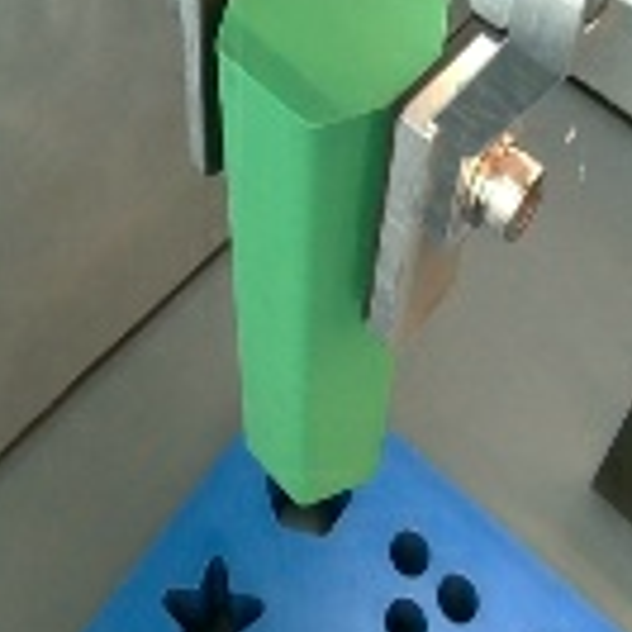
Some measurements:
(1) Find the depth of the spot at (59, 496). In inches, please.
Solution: 16.1 inches.
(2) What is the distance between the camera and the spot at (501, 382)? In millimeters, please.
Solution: 466 millimeters.
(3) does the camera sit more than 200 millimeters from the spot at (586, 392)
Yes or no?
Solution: Yes.
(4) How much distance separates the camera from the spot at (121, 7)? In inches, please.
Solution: 17.9 inches.
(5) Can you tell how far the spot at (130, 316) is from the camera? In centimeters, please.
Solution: 45.9 centimeters.
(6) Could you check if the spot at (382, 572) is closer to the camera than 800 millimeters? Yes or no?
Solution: Yes.
